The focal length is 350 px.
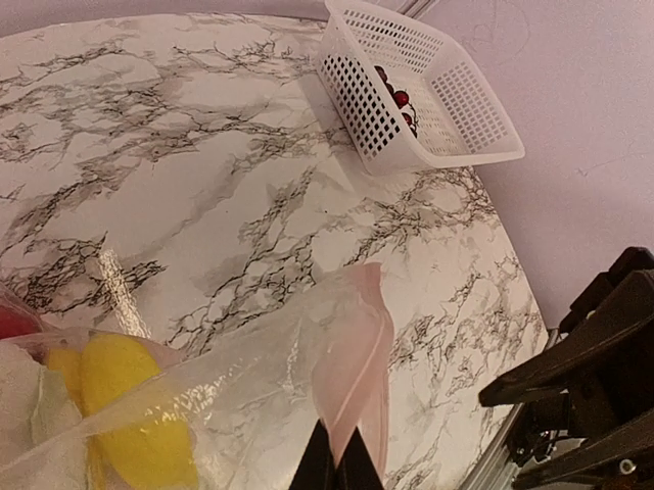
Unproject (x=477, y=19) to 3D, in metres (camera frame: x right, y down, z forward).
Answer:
(0.274, -0.440, 0.514)

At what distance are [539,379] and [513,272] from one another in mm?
544

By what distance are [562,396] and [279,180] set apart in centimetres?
50.2

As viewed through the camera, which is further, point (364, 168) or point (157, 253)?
point (364, 168)

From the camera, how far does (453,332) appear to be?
41.9cm

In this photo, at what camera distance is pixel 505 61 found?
51.4 cm

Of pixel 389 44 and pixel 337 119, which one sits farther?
pixel 389 44

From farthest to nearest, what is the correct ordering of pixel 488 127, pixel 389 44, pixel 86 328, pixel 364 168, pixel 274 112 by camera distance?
pixel 488 127
pixel 389 44
pixel 364 168
pixel 274 112
pixel 86 328

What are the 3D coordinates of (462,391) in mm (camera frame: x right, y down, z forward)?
(164, 178, 395)

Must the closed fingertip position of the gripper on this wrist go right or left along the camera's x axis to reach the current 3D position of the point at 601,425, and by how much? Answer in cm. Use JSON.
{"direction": "right", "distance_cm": 11.4}

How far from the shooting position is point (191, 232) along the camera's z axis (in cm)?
27.9

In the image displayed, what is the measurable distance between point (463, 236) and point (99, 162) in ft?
1.567

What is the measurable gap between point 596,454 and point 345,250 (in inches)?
12.17

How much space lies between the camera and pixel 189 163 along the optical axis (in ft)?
0.973

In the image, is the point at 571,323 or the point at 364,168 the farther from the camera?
the point at 364,168

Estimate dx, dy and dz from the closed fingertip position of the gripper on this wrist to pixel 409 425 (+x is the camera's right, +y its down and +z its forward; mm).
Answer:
(81, 134, 242)

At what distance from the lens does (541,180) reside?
548 mm

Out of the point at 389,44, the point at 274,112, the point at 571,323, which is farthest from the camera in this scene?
the point at 389,44

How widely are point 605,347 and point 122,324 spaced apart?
28.7 centimetres

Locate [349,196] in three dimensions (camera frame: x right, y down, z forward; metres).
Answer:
(0.019, -0.063, 0.393)

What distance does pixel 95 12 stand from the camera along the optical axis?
0.276m

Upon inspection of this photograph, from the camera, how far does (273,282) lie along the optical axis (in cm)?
30.7

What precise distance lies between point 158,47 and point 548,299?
773mm

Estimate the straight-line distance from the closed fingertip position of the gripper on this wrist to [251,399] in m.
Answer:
0.176

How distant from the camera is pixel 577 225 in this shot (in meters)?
0.520

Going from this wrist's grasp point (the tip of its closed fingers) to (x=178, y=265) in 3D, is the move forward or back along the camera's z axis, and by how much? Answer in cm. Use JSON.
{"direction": "forward", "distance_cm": 17.0}

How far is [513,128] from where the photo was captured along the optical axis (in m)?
0.523
